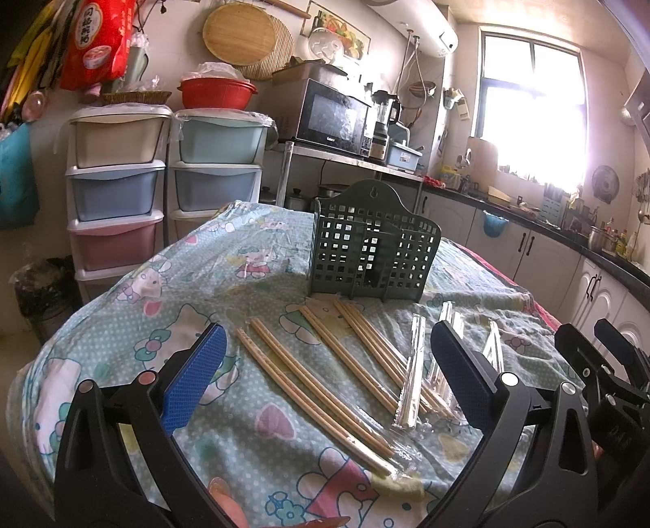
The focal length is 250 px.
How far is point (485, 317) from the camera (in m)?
0.33
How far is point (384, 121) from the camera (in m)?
1.19
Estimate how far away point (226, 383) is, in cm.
16.9
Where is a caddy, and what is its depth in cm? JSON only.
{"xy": [374, 252], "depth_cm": 33.2}
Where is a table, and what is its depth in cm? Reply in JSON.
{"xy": [122, 309], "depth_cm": 21.0}
